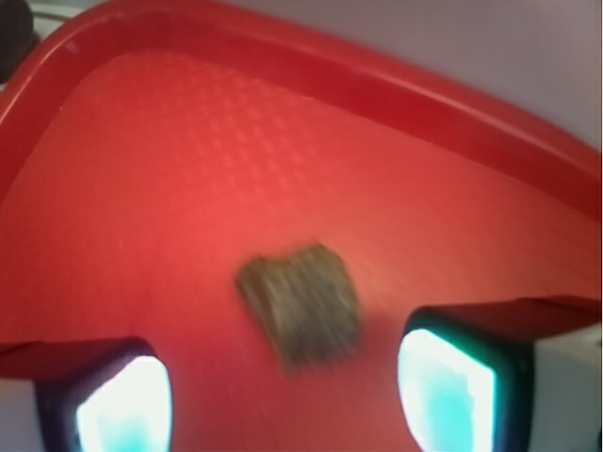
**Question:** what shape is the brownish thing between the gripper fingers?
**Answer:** it's a rough, uneven block shape, a bit like a lumpy square.

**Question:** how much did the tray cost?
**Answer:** i can't tell what it cost from a photo.

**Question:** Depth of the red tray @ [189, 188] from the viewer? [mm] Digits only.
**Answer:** 117

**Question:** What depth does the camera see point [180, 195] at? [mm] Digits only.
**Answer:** 116

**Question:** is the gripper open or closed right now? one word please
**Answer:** open

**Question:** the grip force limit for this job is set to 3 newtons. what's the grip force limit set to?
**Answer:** the grip force limit is 3 newtons.

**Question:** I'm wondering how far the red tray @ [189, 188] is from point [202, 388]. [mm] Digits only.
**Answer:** 71

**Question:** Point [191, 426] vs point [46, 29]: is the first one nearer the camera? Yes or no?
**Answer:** Yes

